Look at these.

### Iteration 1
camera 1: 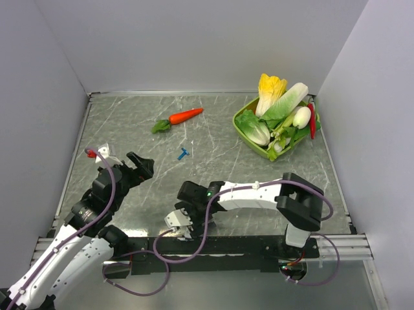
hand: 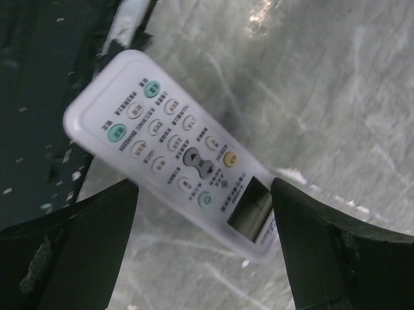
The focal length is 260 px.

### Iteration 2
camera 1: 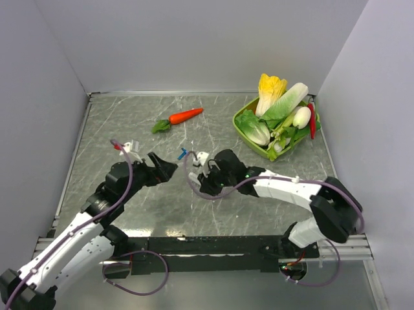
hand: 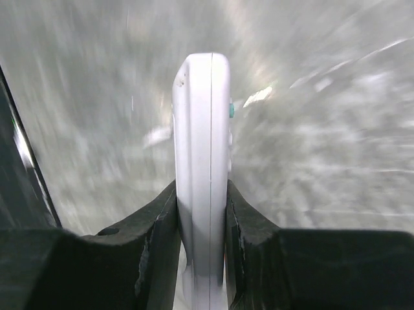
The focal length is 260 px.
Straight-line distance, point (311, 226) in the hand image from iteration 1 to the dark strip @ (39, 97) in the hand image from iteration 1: 0.138 m.
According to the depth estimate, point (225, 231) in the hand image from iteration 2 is 0.100 m from the camera.
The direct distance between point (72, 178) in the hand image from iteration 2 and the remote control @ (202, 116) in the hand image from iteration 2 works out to 0.192 m.
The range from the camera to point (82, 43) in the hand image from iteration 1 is 0.116 m.
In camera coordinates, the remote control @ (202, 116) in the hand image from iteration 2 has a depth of 0.084 m.
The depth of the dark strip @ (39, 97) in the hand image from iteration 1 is 0.126 m.
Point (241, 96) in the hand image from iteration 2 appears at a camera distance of 0.204 m.
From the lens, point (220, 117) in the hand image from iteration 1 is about 0.142 m away.
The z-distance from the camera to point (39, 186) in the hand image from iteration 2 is 0.232 m.
